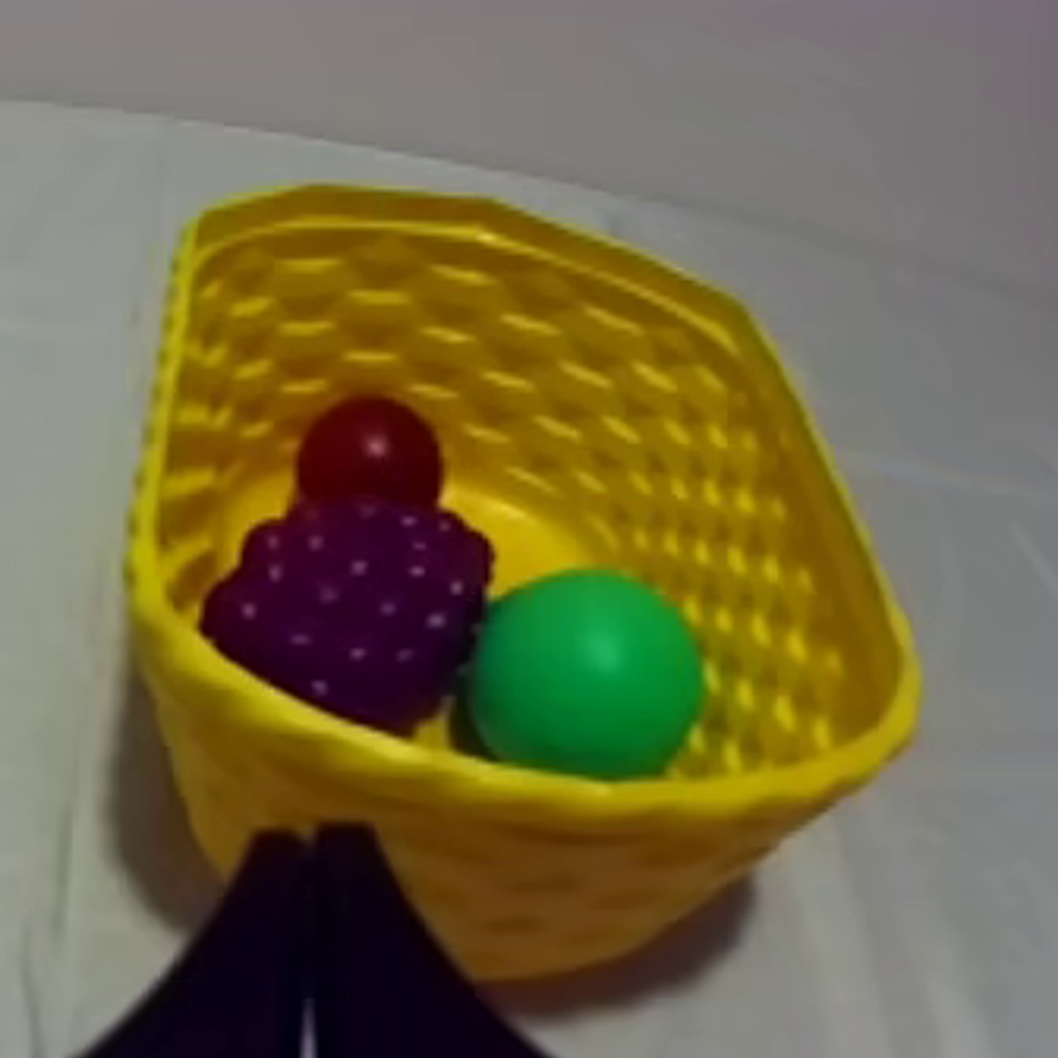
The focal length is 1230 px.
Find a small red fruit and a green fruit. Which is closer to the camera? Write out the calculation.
Small red fruit: at (373, 451), depth ≈ 38.4 cm
Green fruit: at (584, 662), depth ≈ 31.7 cm
Compare the depths: 31.7 < 38.4
Closer to the camera: green fruit
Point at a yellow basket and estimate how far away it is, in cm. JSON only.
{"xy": [584, 369], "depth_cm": 40.1}
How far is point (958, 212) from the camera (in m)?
0.668
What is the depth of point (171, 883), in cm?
30.5
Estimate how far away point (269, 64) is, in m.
0.594
